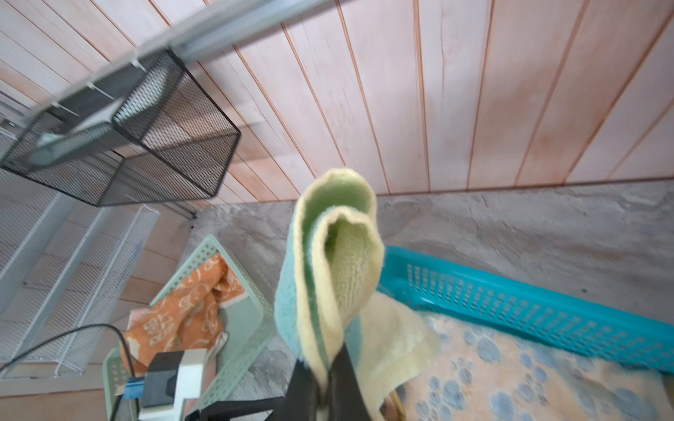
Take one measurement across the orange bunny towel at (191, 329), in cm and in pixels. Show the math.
Physical size ~ 14.2 cm
Edges: (164, 297), (208, 349)
Apparent size = sqrt((208 - 164)**2 + (349 - 297)**2) = 68 px
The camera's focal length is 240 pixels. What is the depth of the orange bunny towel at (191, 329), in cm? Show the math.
Distance = focal length * physical size / apparent size = 240 * 14.2 / 68 = 50.1 cm
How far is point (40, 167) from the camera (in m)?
0.346
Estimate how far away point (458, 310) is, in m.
0.353
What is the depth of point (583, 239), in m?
0.335
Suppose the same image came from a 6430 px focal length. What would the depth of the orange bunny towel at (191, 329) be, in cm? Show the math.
Distance = focal length * physical size / apparent size = 6430 * 14.2 / 68 = 1342.7 cm
